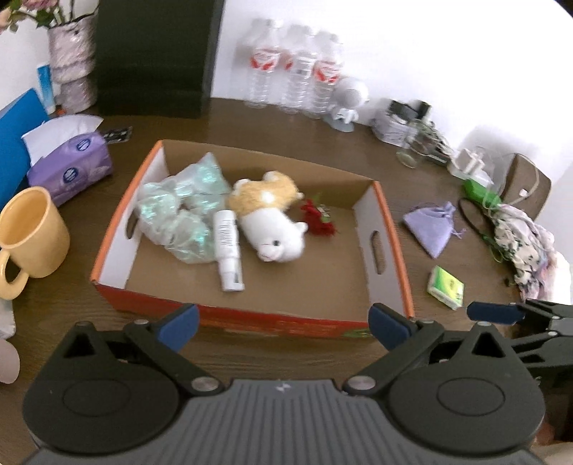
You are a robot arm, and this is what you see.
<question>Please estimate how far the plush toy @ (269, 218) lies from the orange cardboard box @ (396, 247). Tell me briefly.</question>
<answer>Looks like 16.2 cm.</answer>
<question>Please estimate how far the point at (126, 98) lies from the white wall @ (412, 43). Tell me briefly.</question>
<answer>Looks like 68.5 cm.</answer>
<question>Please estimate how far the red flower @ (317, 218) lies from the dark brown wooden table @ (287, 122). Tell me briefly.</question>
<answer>Looks like 33.3 cm.</answer>
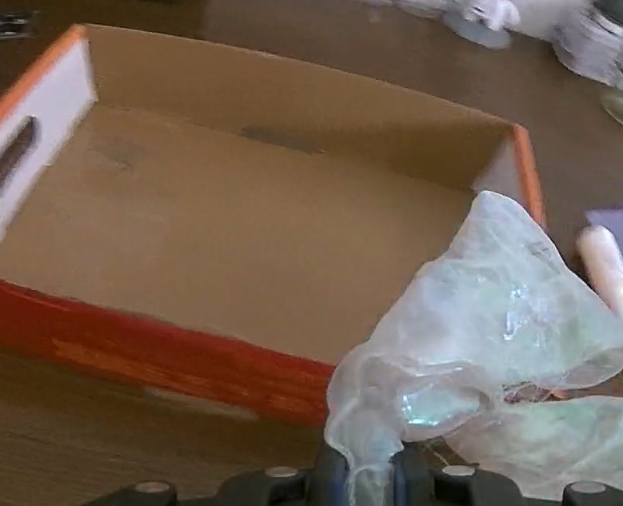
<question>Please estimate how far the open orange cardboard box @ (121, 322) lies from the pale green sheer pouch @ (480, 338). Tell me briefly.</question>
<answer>Looks like 16.6 cm.</answer>
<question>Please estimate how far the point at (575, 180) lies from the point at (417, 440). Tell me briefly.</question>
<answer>Looks like 44.3 cm.</answer>
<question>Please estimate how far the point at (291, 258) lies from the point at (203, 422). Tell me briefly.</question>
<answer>Looks like 12.4 cm.</answer>
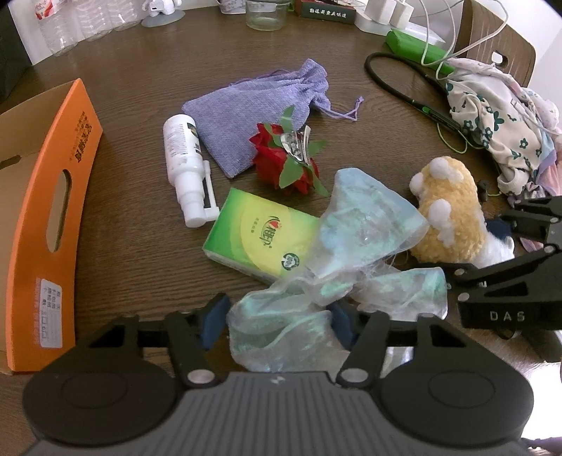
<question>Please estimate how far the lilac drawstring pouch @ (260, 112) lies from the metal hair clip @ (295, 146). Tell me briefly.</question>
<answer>Looks like 5.1 cm.</answer>
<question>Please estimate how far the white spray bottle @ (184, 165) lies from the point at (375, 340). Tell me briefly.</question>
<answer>Looks like 16.2 cm.</answer>
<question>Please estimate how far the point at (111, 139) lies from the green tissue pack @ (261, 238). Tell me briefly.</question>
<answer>Looks like 18.8 cm.</answer>
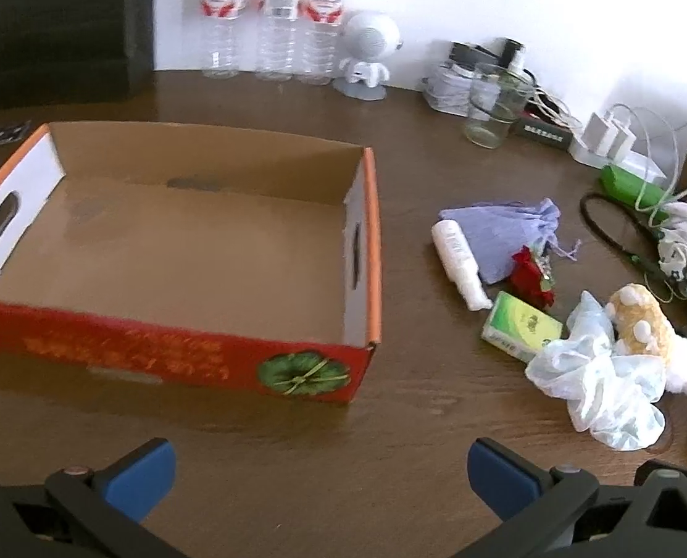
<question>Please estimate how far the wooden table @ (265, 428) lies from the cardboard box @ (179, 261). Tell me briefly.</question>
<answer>Looks like 16.8 cm.</answer>
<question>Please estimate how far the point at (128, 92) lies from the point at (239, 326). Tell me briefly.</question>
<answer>Looks like 43.2 cm.</answer>
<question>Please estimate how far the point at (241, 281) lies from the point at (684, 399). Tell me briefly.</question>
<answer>Looks like 46.3 cm.</answer>
